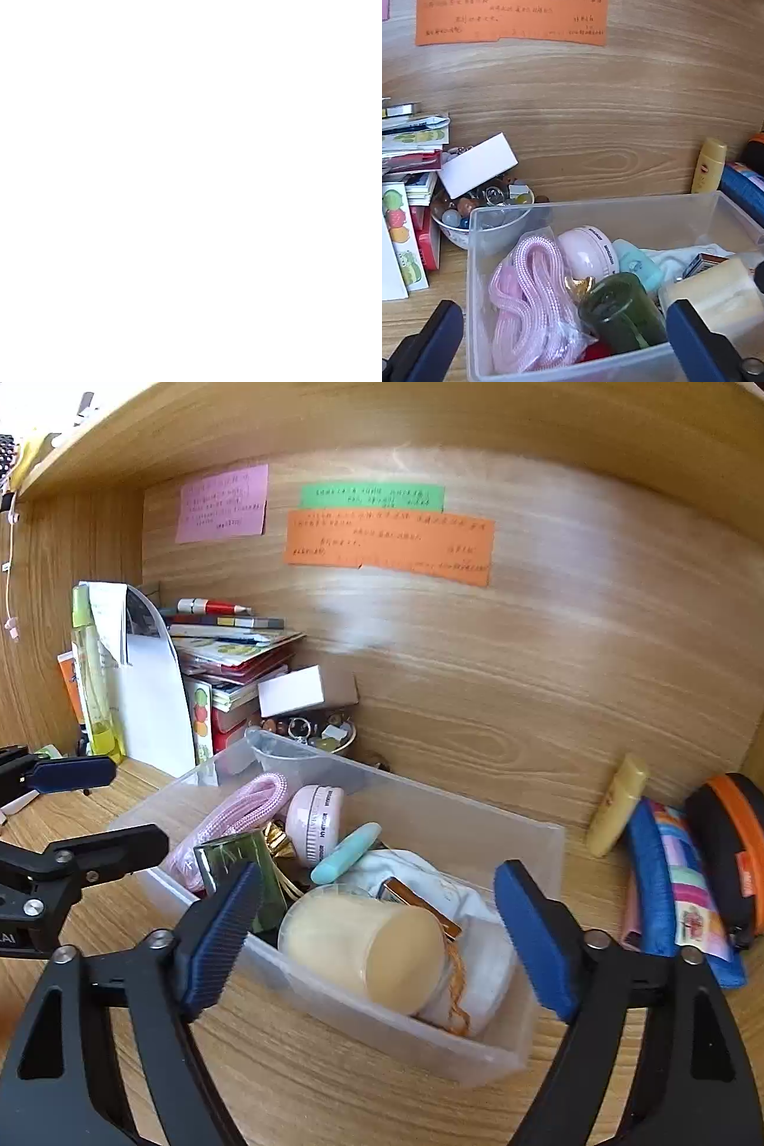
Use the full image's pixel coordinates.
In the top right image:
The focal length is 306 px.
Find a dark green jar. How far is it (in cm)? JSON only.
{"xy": [623, 312], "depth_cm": 16.1}
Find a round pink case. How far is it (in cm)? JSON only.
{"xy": [588, 250], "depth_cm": 23.5}
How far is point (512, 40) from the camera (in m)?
0.279
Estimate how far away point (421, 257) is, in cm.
25.5
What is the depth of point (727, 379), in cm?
6.1
